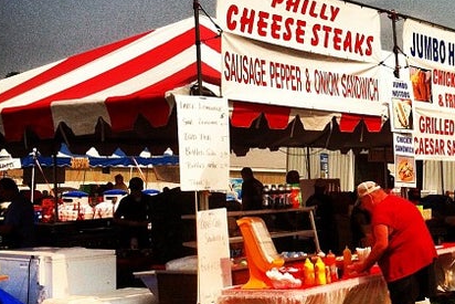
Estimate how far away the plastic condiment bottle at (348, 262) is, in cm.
790.4
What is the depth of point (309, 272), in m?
6.742
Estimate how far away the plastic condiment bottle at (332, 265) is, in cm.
723.4
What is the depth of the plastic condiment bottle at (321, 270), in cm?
684.8
